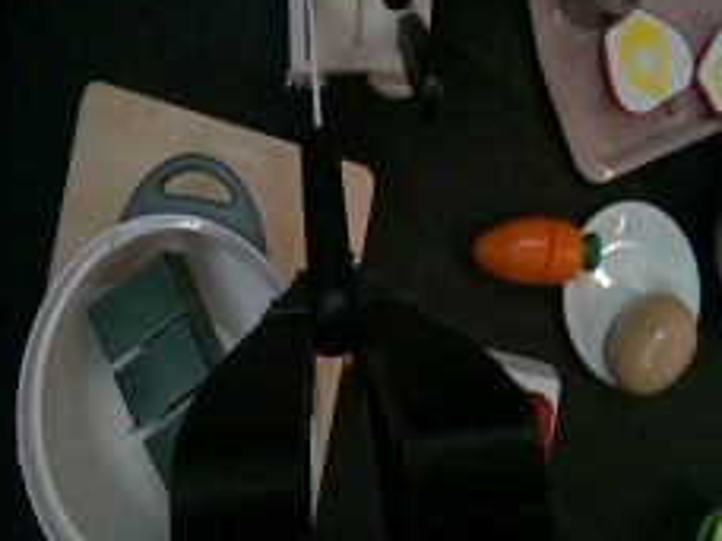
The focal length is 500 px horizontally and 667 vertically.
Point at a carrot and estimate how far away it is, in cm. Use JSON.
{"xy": [524, 251], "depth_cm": 31.7}
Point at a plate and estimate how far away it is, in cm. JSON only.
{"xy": [644, 251], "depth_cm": 34.1}
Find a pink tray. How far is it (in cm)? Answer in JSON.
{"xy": [606, 143], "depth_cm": 34.3}
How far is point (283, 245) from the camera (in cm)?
23.9
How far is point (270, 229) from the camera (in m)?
0.239
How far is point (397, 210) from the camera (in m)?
0.345
